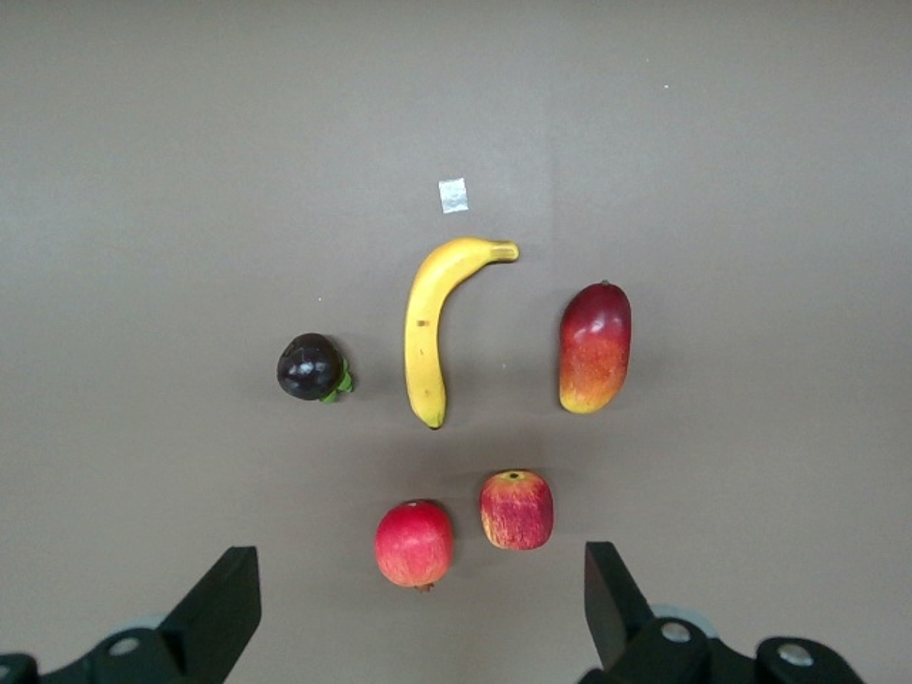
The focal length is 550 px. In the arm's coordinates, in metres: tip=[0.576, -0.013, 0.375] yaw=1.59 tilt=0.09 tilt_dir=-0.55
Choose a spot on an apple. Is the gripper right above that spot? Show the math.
Apple: at (515, 502)
Going straight down, the gripper lands at: (469, 347)
Gap right in the image ≈ 0.041 m
Gap up in the image ≈ -0.136 m
Image right, in the arm's axes = (cos(yaw), sin(yaw)) = (cos(1.59), sin(1.59)) = (-0.019, 1.000)
Image up, in the arm's axes = (-sin(yaw), cos(yaw)) = (-1.000, -0.019)
Move = gap right × image right + gap up × image up = 0.041 × (-0.019, 1.000) + (-0.136) × (-1.000, -0.019) = (0.135, 0.044) m
New position = tip + move = (0.576, -0.013) + (0.135, 0.044) = (0.711, 0.031) m
Length of the move = √(0.135² + 0.044²) = 0.142 m
Lined up (within 0.02 m)? 0.142 ≥ 0.02, so no
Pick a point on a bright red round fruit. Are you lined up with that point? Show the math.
Bright red round fruit: at (413, 542)
Going straight down, the gripper lands at: (469, 347)
Gap right in the image ≈ -0.052 m
Gap up in the image ≈ -0.172 m
Image right, in the arm's axes = (cos(yaw), sin(yaw)) = (cos(1.59), sin(1.59)) = (-0.019, 1.000)
Image up, in the arm's axes = (-sin(yaw), cos(yaw)) = (-1.000, -0.019)
Move = gap right × image right + gap up × image up = -0.052 × (-0.019, 1.000) + (-0.172) × (-1.000, -0.019) = (0.173, -0.049) m
New position = tip + move = (0.576, -0.013) + (0.173, -0.049) = (0.749, -0.062) m
Length of the move = √(0.173² + (-0.049)²) = 0.180 m
Lined up (within 0.02 m)? 0.180 ≥ 0.02, so no
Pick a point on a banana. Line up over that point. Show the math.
Banana: at (460, 257)
Going straight down, the gripper lands at: (469, 347)
Gap right in the image ≈ -0.006 m
Gap up in the image ≈ 0.086 m
Image right, in the arm's axes = (cos(yaw), sin(yaw)) = (cos(1.59), sin(1.59)) = (-0.019, 1.000)
Image up, in the arm's axes = (-sin(yaw), cos(yaw)) = (-1.000, -0.019)
Move = gap right × image right + gap up × image up = -0.006 × (-0.019, 1.000) + 0.086 × (-1.000, -0.019) = (-0.086, -0.008) m
New position = tip + move = (0.576, -0.013) + (-0.086, -0.008) = (0.490, -0.021) m
Length of the move = √((-0.086)² + (-0.008)²) = 0.086 m
Lined up before the move (within 0.02 m)? 0.086 ≥ 0.02, so no
